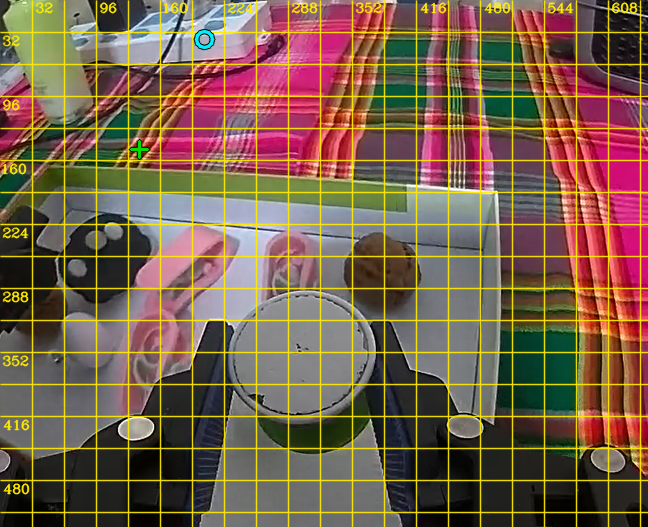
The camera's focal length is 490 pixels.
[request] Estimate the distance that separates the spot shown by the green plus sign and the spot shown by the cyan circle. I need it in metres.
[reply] about 0.133 metres
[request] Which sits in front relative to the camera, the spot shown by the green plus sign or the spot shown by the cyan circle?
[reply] the spot shown by the green plus sign
